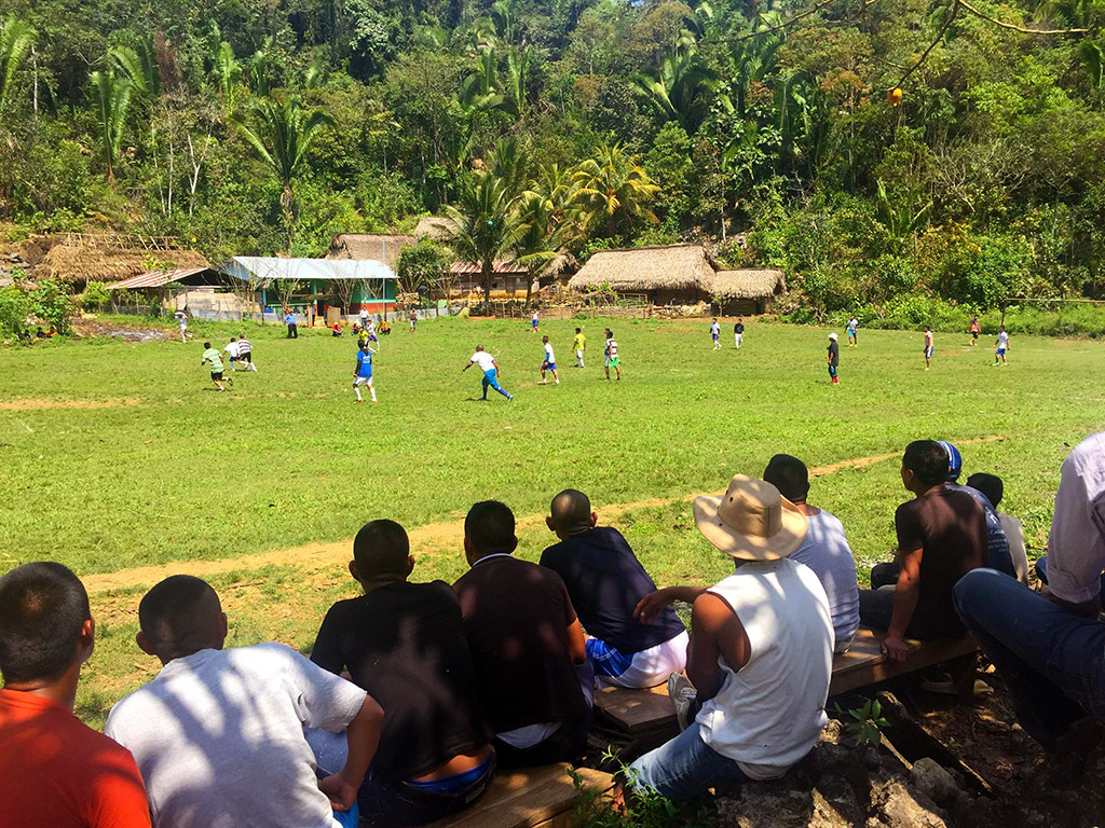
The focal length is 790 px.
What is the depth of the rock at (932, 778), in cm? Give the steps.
Edges: (913, 763), (955, 798)
Physical size ≈ 20.5 cm
Size in pixels = √((955 − 913)² + (798 − 763)²) = 55 px
Depth = focal length × physical size ÷ size in pixels = 790 × 20.5 ÷ 55 = 294.5 cm
